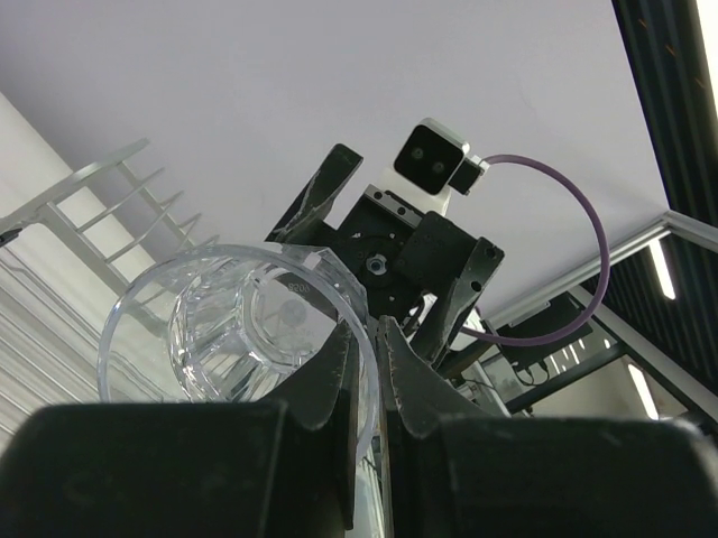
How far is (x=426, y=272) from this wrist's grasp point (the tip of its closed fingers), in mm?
156

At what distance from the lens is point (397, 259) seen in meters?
0.299

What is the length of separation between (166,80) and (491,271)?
684 millimetres

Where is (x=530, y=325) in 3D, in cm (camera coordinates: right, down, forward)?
(41.5, 14.0, 109.7)

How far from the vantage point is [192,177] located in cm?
79.6

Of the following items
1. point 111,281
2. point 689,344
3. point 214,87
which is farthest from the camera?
point 689,344

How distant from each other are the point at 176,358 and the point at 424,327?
0.434 feet

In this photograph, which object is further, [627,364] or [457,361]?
[627,364]

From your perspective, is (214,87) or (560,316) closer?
(214,87)

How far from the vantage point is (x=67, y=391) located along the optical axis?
479mm

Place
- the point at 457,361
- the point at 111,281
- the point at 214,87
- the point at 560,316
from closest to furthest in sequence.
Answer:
the point at 111,281, the point at 457,361, the point at 214,87, the point at 560,316

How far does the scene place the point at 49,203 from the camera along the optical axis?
308 mm

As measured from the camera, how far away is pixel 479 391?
113.8cm

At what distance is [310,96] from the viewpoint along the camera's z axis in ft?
2.502

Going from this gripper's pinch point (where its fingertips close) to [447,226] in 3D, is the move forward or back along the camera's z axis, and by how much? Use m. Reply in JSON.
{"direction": "forward", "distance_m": 0.158}

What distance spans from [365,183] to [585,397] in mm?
4528

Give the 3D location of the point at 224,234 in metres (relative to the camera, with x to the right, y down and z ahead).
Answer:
(-0.271, -0.068, 0.849)

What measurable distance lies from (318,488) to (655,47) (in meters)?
2.993

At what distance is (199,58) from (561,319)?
0.961m

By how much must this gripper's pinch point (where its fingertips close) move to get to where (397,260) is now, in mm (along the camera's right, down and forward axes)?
(21, -25, 149)

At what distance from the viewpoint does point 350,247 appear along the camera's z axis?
0.302m

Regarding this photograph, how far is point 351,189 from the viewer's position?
0.840m

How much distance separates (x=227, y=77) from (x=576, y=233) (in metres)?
0.757

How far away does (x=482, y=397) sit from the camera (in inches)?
44.34

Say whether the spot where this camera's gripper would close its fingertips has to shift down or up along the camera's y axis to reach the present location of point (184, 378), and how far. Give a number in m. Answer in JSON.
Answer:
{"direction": "down", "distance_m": 0.023}

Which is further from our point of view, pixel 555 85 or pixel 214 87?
pixel 555 85

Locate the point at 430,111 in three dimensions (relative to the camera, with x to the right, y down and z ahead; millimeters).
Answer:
(119, -288, 795)
